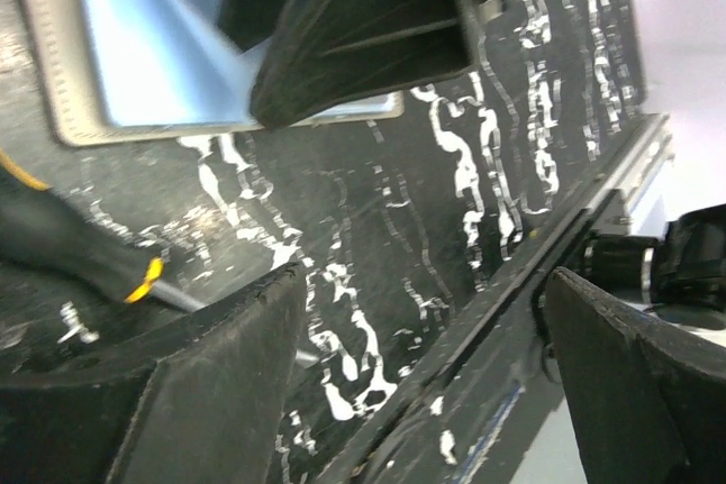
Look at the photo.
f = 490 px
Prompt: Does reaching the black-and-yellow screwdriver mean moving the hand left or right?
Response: left

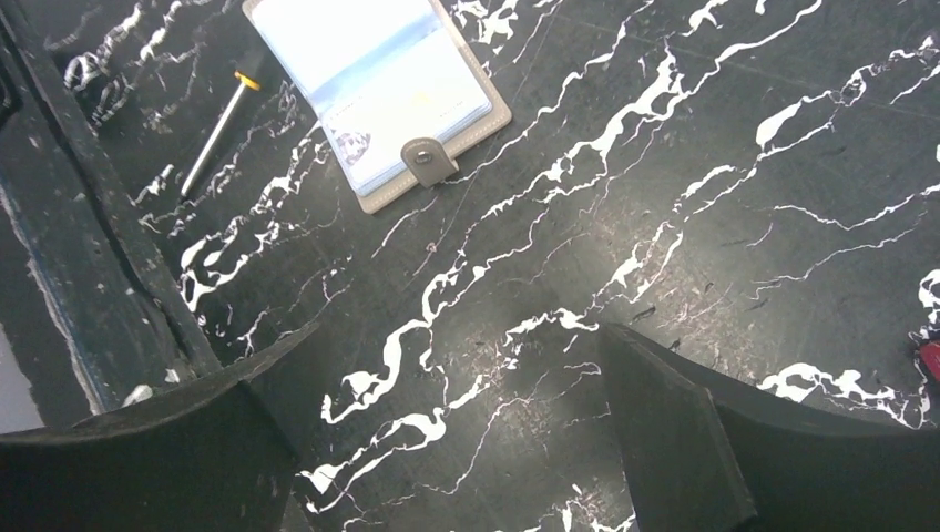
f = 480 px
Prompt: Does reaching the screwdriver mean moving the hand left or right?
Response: left

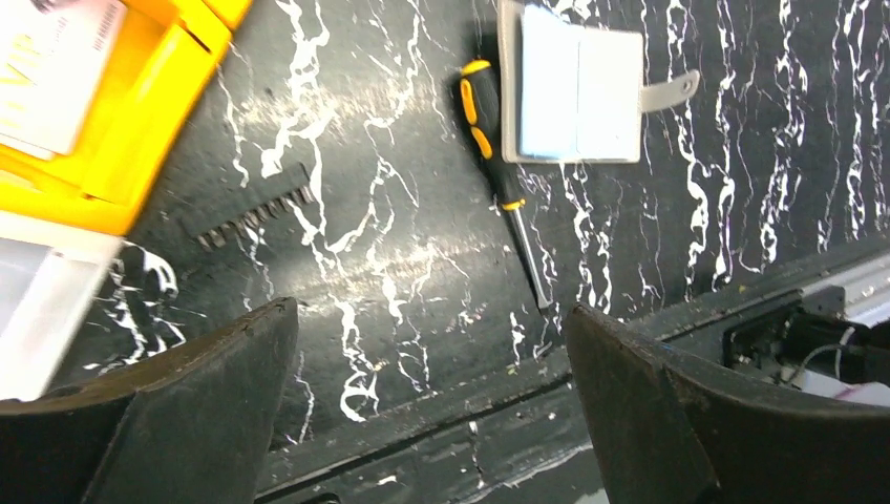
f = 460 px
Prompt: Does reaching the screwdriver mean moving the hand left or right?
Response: right

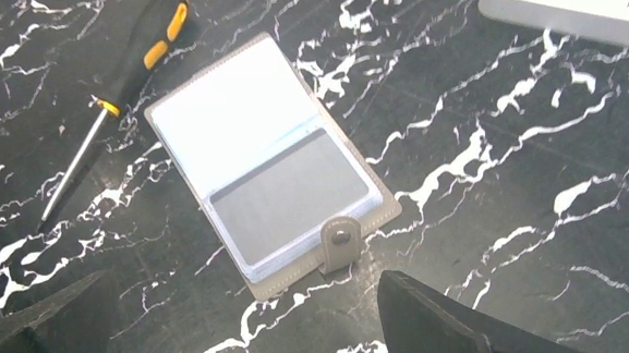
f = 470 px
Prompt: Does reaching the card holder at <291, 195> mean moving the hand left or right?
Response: right

